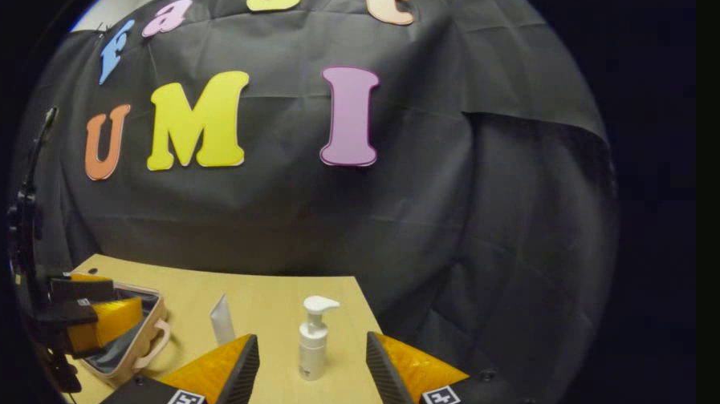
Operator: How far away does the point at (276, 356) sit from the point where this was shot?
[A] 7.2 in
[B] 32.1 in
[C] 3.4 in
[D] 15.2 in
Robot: D
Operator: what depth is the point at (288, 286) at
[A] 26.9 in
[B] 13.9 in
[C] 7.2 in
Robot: A
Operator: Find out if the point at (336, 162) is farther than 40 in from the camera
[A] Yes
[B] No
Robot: B
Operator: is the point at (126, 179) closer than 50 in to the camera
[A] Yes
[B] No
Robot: A
